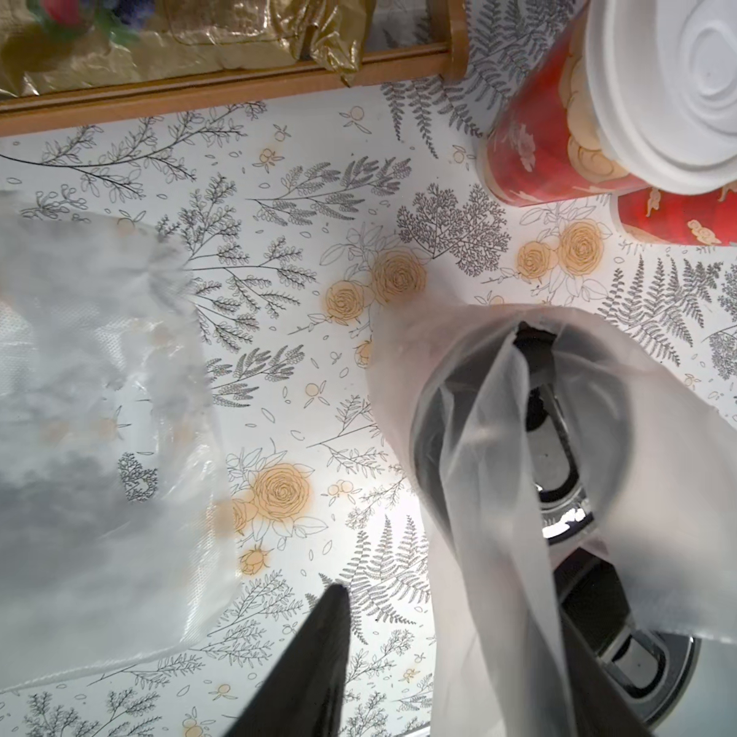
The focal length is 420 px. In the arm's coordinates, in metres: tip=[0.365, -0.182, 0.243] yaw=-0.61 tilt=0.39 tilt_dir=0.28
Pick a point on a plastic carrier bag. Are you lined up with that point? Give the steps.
Plastic carrier bag: at (32, 554)
Where the gripper would land: (353, 386)
Gap right in the image ≈ -0.218 m
Gap up in the image ≈ -0.099 m
Image right, in the arm's axes = (cos(yaw), sin(yaw)) = (cos(-0.61), sin(-0.61)) = (0.820, -0.573)
Image up, in the arm's axes = (-sin(yaw), cos(yaw)) = (0.573, 0.820)
Move = gap right * image right + gap up * image up = -0.218 * (0.820, -0.573) + (-0.099) * (0.573, 0.820) = (-0.235, 0.044) m
Target = tip + move = (0.365, -0.182) + (-0.235, 0.044) = (0.130, -0.138) m
Length of the move = sqrt((-0.235)^2 + 0.044^2) = 0.239 m
Lined up (within 0.02 m)? 0.239 >= 0.02, so no
